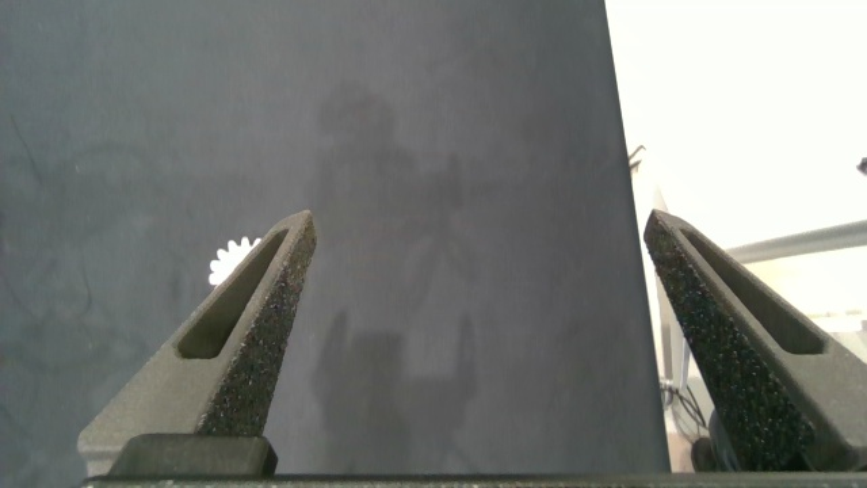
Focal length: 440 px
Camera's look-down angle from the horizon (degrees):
75
